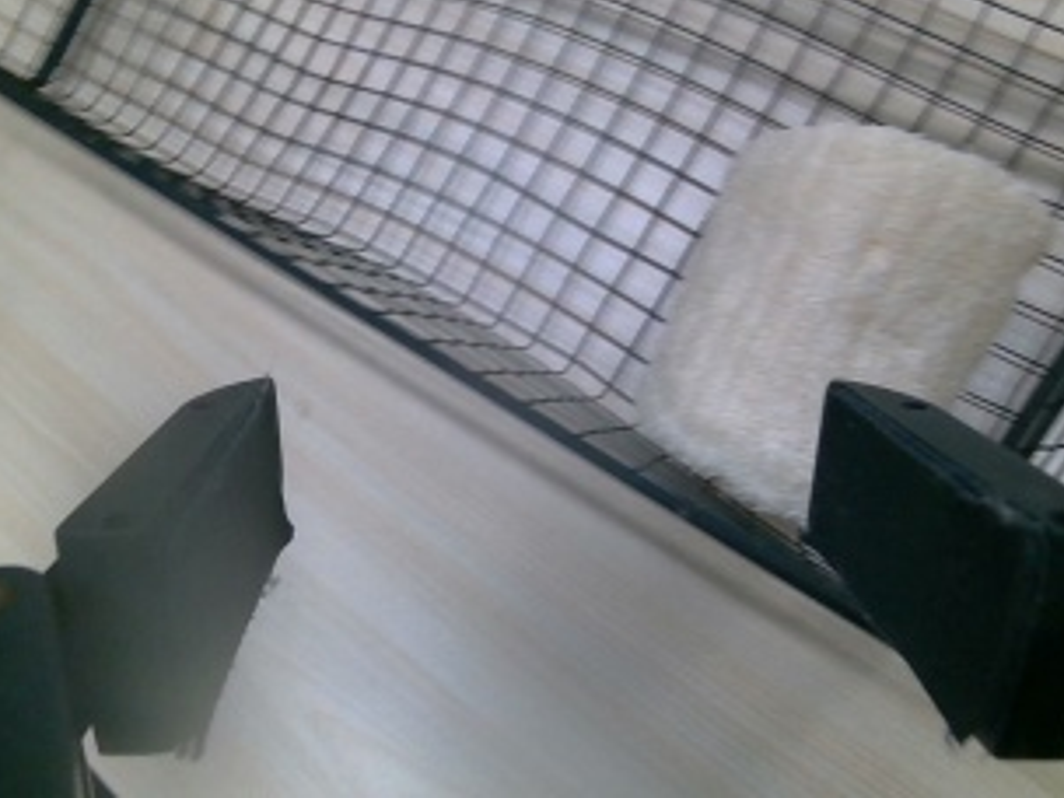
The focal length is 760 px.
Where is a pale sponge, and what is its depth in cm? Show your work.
Position in the image: (873, 243)
Edge pixels: (728, 490), (927, 141)
Size in pixels = √((927 − 728)² + (490 − 141)²) = 402 px
Real size ≈ 7.6 cm
Distance from the camera = focal length × real size ÷ size in pixels = 760 × 7.6 ÷ 402 = 14.4 cm
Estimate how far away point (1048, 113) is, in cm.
19.3
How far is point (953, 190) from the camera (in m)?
0.141
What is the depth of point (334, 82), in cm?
26.9
